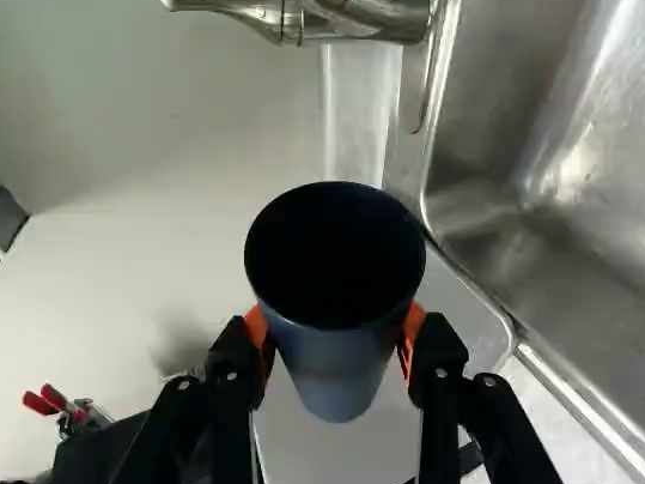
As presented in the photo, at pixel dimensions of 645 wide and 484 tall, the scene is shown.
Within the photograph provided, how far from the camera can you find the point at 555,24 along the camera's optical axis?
326 millimetres

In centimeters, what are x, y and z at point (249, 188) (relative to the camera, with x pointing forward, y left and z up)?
(49.2, 12.2, 8.8)

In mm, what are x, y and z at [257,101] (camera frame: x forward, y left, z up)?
(423, 92, 201)

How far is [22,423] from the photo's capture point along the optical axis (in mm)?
599

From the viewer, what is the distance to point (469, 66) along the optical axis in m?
0.33

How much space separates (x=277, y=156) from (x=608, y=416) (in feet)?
1.68

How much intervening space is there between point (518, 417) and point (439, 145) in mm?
357

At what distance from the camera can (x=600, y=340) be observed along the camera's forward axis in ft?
0.92

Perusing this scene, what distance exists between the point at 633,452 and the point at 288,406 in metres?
0.41

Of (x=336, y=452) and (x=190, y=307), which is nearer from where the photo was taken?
(x=336, y=452)

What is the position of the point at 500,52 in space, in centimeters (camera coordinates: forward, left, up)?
(33.2, -20.9, 22.2)

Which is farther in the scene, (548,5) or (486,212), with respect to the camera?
(486,212)

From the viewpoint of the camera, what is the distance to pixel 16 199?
0.38m

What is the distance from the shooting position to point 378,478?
368 millimetres

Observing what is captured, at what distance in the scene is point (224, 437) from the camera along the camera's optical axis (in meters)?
0.10

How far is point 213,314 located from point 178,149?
1.159ft

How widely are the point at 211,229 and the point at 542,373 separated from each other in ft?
1.68

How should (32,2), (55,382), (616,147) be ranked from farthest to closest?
(55,382) → (616,147) → (32,2)

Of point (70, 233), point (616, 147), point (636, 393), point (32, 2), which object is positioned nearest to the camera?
point (636, 393)

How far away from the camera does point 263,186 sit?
50.0 centimetres

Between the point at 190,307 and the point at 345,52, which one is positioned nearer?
the point at 345,52

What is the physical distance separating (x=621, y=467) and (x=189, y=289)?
0.64 m

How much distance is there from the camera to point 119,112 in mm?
372
